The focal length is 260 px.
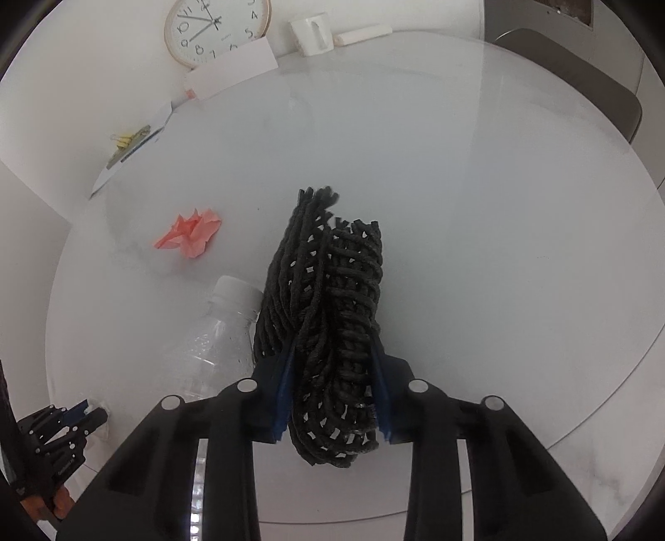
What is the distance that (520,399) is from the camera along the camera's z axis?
0.12m

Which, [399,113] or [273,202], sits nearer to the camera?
[273,202]

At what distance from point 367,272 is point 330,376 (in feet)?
0.17

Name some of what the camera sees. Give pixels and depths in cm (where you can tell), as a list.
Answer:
- wall clock (216, 29)
- card (233, 69): 37.7 cm
- grey chair (582, 70)
- white mug (312, 33)
- folded black mesh bag (328, 300)

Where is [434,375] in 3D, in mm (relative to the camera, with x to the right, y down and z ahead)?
(64, 63, 142)

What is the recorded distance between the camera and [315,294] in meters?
0.12

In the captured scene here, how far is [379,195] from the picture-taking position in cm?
20.5

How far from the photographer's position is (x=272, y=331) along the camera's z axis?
0.12 m

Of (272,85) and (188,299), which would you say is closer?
(188,299)

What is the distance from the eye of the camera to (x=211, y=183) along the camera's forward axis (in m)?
0.27

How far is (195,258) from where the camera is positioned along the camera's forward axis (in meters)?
0.22

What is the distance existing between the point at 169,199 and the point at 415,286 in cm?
31.2

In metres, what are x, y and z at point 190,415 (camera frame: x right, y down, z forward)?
(-0.049, 0.048, 0.068)

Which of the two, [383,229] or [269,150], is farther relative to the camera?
[269,150]

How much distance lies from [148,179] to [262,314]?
38.6 cm

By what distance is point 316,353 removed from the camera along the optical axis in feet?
0.35

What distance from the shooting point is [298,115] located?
11.29 inches

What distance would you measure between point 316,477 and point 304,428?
2.76 inches
